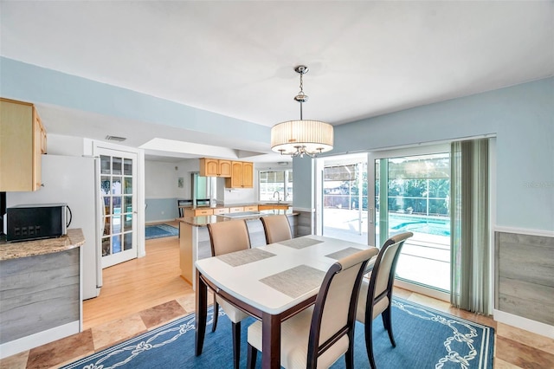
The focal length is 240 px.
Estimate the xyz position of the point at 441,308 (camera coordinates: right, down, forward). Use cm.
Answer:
(184, 140, 265)

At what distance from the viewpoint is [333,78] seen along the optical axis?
83.1 inches

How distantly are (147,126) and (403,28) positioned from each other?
8.27 feet

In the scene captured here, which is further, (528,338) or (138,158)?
(138,158)

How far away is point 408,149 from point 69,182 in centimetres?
419

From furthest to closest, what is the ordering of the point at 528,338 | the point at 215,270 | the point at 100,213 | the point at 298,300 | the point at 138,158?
the point at 138,158 → the point at 100,213 → the point at 528,338 → the point at 215,270 → the point at 298,300

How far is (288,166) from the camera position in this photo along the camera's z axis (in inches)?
270

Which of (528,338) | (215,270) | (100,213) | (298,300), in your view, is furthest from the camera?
(100,213)

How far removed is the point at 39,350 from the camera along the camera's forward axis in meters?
1.96

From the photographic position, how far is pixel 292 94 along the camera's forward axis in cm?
248

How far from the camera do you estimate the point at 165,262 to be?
163 inches

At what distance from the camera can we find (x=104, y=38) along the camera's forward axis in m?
1.54

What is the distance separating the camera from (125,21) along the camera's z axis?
1.39 metres

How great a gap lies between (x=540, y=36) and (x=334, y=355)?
94.5 inches

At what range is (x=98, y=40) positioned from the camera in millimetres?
1556

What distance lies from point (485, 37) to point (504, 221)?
5.87 ft

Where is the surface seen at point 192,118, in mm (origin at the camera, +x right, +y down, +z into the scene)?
(-1014, -796, 2834)

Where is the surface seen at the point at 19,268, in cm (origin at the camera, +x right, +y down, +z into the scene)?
(-214, 69, 196)

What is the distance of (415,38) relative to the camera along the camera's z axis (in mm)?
1549

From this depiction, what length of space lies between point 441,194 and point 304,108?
1986 millimetres

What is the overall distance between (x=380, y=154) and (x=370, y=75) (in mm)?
1494
